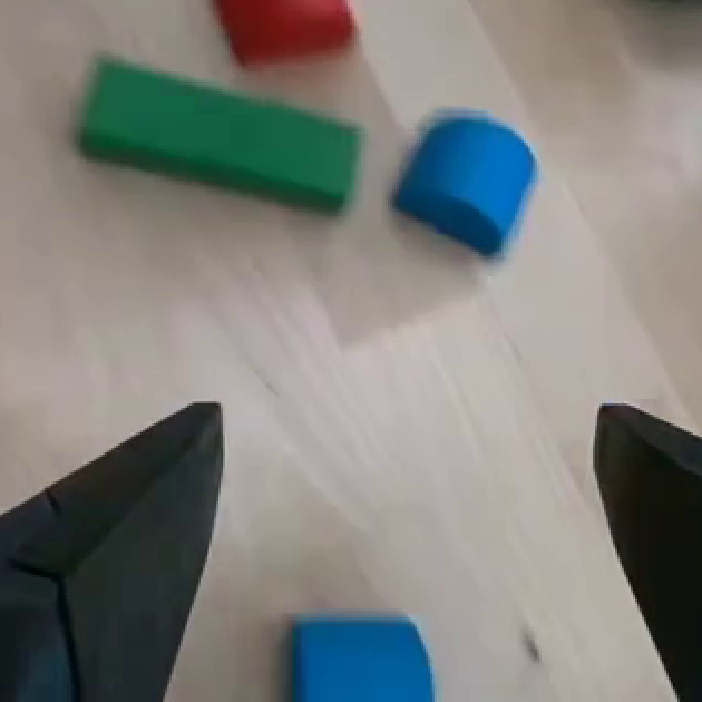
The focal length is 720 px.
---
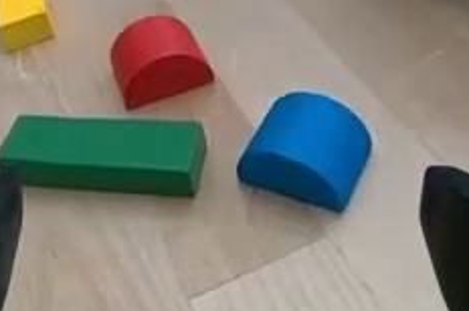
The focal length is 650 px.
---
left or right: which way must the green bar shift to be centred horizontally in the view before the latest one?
right
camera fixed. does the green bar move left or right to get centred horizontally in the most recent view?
right
